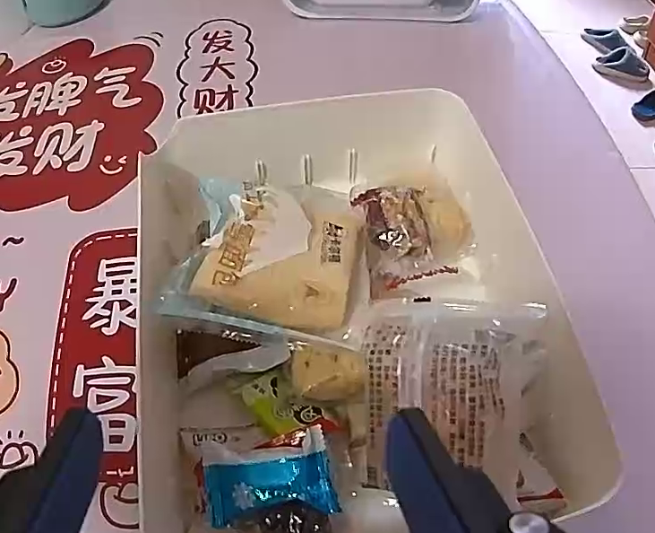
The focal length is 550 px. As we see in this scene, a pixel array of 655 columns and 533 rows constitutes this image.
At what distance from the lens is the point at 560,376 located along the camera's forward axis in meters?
0.291

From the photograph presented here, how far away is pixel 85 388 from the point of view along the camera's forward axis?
13.45 inches

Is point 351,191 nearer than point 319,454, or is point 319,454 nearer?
point 319,454

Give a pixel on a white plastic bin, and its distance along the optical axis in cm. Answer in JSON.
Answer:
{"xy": [454, 144], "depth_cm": 40.7}

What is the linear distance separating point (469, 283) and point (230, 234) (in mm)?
179

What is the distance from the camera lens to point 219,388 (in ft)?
1.109

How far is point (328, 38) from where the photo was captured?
58.3 cm

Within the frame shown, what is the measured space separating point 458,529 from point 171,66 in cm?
56.9

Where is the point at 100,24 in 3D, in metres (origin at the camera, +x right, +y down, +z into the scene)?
(-0.283, -0.316, 0.615)

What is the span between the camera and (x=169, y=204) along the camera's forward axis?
397 mm

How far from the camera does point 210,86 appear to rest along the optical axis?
1.737ft

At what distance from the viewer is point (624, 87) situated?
175.5 centimetres

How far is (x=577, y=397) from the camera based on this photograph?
0.275 m

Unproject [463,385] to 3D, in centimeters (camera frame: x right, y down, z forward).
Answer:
(6.5, 5.5, 24.8)

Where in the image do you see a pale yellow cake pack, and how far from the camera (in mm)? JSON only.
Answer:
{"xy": [288, 266], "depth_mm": 326}

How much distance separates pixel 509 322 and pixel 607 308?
0.177 metres

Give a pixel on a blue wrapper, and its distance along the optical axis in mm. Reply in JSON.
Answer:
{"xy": [270, 486], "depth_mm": 264}

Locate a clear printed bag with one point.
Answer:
[449,383]

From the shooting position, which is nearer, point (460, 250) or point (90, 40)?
point (460, 250)

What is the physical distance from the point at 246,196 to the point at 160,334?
103 mm

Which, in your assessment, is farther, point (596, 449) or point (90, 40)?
point (90, 40)
